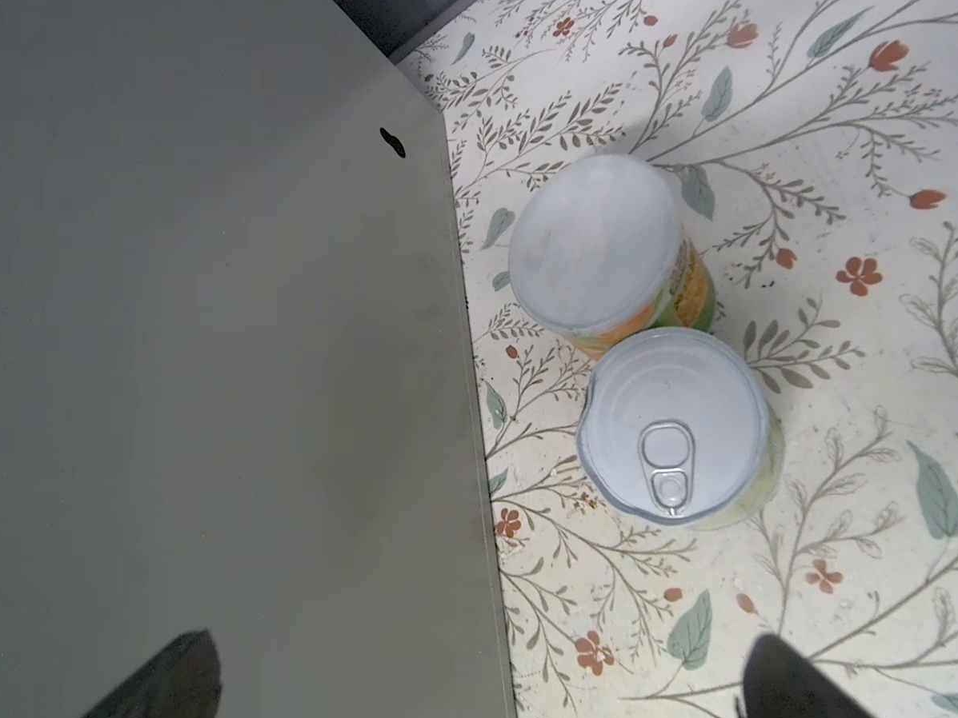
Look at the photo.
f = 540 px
**Question:** From this vantage point, how far off is the floor can at (x=670, y=423)? (in centimeters) Answer in JSON.
**Answer:** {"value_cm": 21.5}

